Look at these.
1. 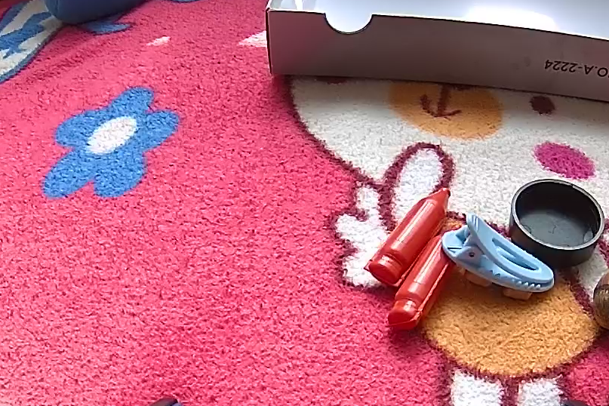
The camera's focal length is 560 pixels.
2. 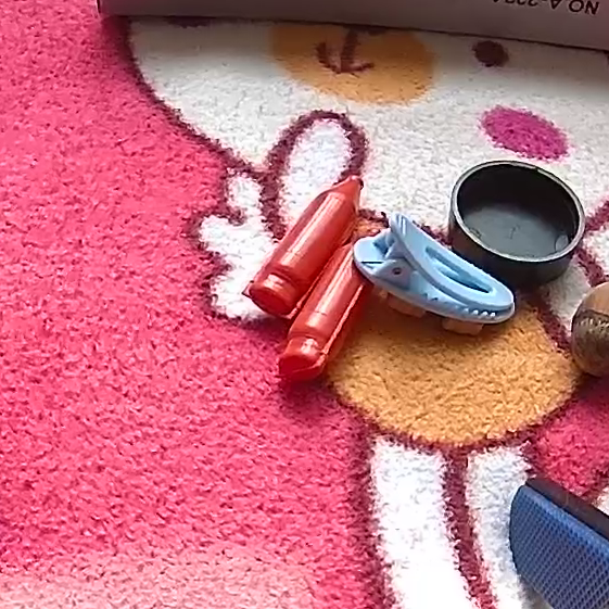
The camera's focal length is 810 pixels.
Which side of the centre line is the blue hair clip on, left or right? right
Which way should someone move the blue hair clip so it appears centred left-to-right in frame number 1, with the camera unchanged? left
